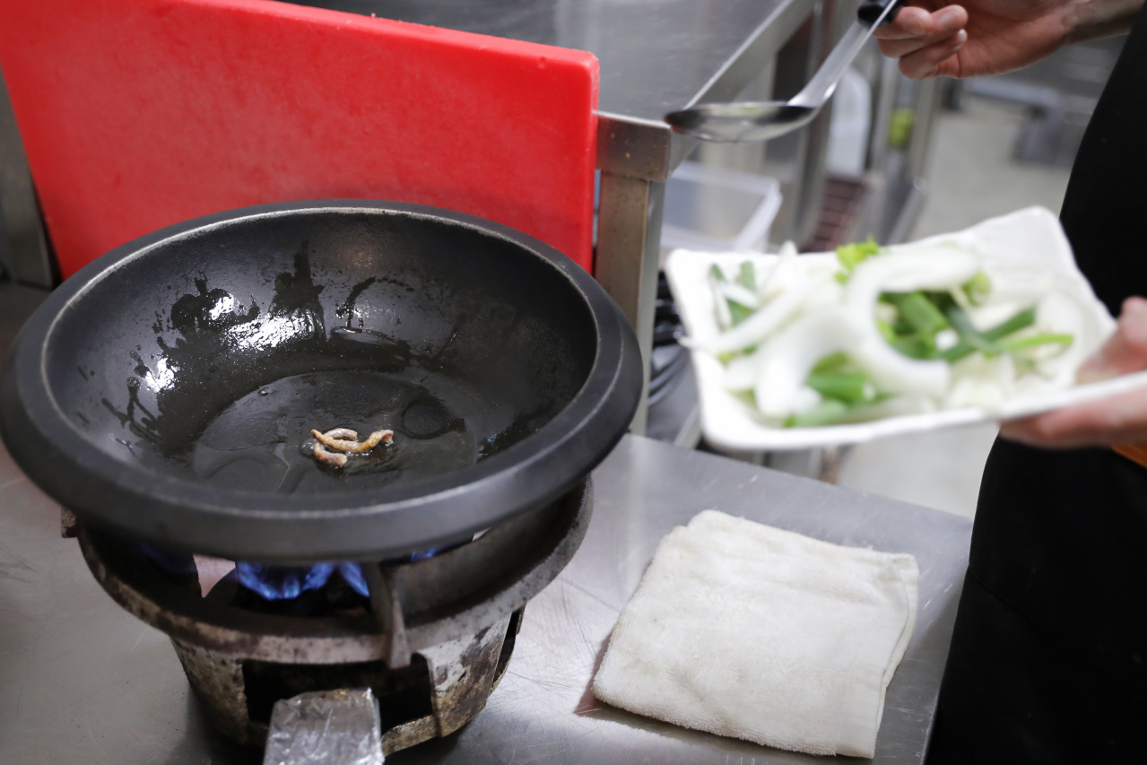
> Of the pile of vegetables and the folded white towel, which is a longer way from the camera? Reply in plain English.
From the camera's viewpoint, the farther of the pile of vegetables and the folded white towel is the folded white towel.
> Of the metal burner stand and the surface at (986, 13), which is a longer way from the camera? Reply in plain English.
Between the metal burner stand and the surface at (986, 13), the greater distance from the camera belongs to the surface at (986, 13).
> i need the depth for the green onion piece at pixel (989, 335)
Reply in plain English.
From where the picture was taken, the green onion piece at pixel (989, 335) is about 0.584m away.
